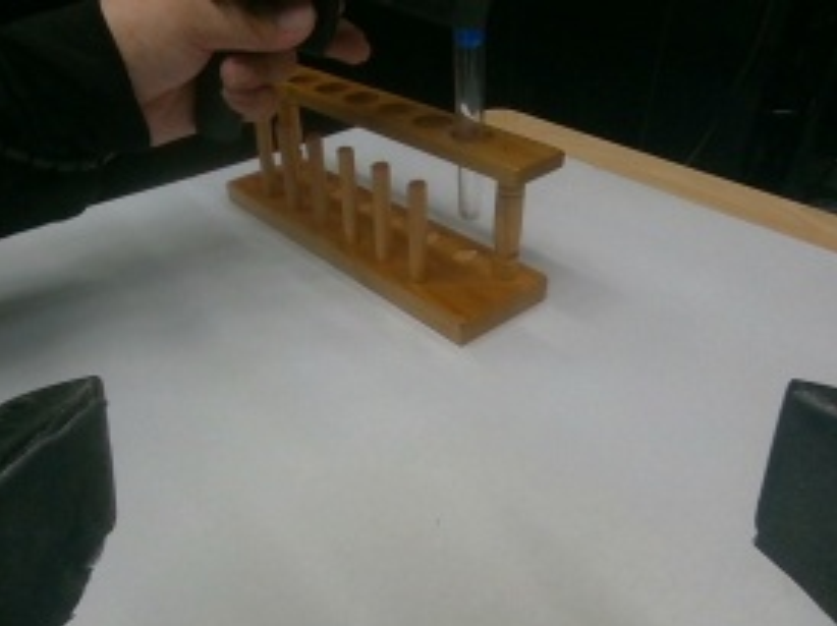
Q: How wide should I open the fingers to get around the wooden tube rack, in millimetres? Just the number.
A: 104
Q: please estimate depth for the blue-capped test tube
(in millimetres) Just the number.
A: 306
